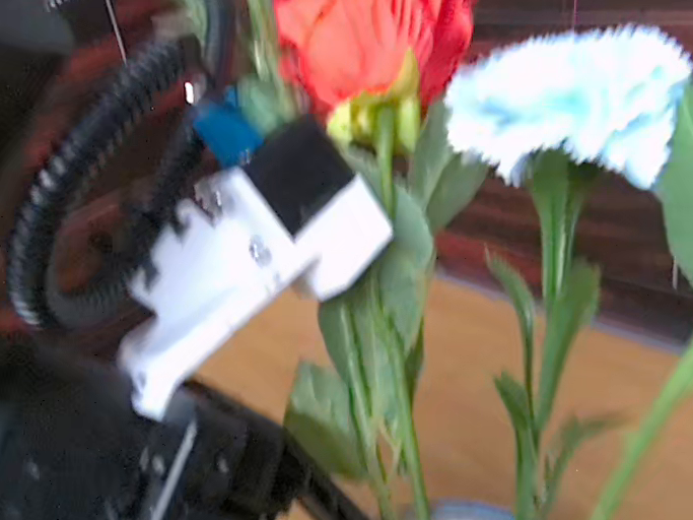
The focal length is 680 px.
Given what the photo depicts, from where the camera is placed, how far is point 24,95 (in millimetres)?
129

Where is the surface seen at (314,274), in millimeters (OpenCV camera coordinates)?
(-9, 4, 180)

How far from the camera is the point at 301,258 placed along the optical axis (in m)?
0.176

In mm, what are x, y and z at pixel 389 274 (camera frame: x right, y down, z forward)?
(12, 4, 196)

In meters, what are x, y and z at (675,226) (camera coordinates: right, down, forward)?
(0.084, -0.007, 0.177)

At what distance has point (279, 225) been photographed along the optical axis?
17.4cm

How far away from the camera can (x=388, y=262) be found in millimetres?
194

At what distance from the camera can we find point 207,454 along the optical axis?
16.8 cm

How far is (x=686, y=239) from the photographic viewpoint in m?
0.176

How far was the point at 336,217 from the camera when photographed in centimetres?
17.8

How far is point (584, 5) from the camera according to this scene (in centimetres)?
56.7

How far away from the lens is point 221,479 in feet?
0.550
